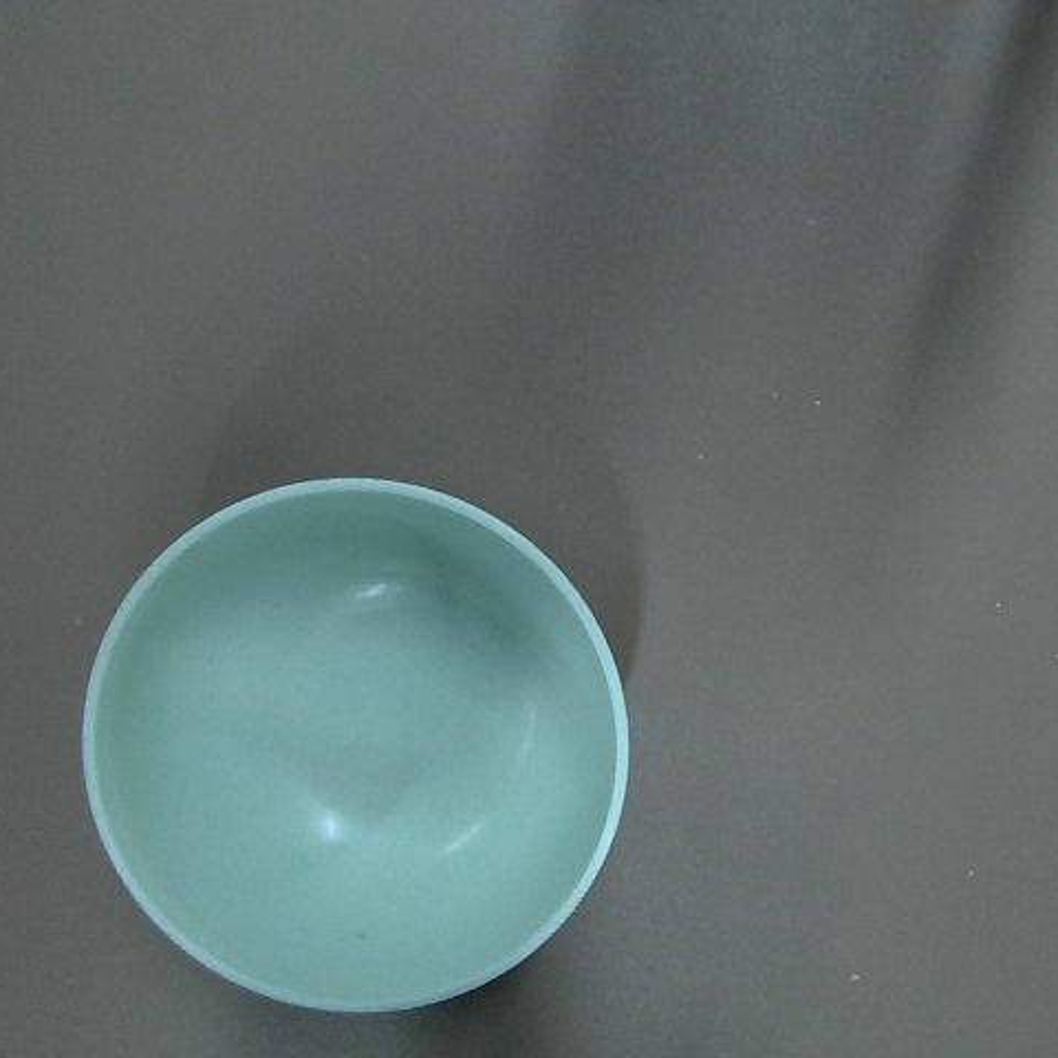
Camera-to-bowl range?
The depth is 11.8 inches.
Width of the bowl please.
5.3 inches wide.
